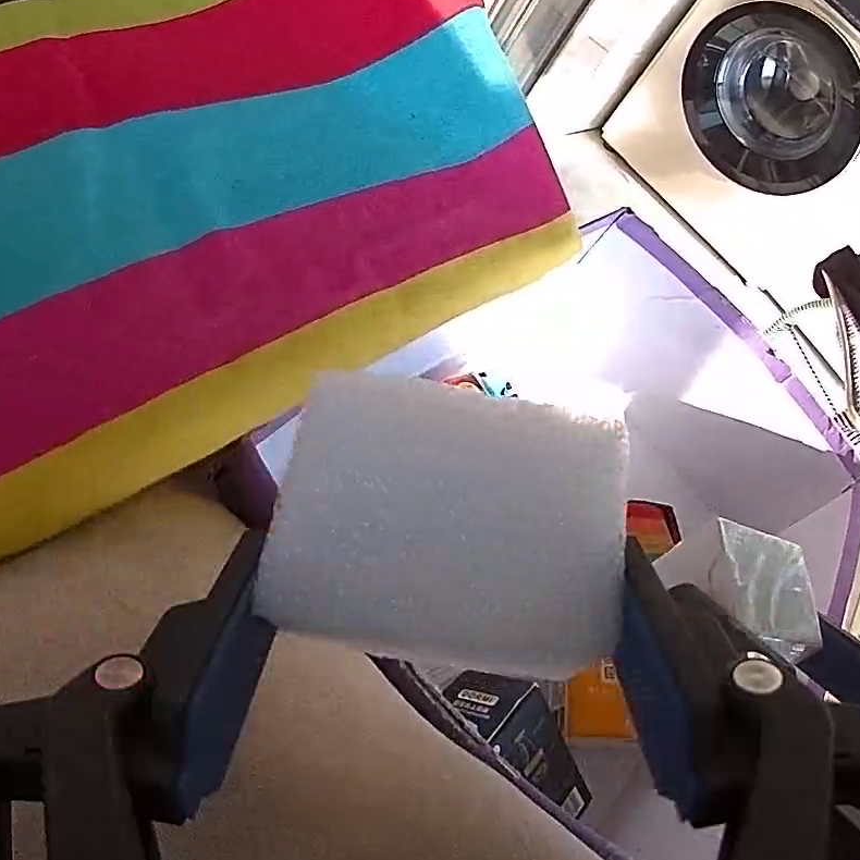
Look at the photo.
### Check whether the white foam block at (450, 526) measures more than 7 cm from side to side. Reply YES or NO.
NO

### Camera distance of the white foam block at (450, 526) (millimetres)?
102

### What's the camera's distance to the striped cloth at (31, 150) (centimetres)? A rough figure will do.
18

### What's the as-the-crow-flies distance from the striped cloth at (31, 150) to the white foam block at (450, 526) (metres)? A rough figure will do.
0.18

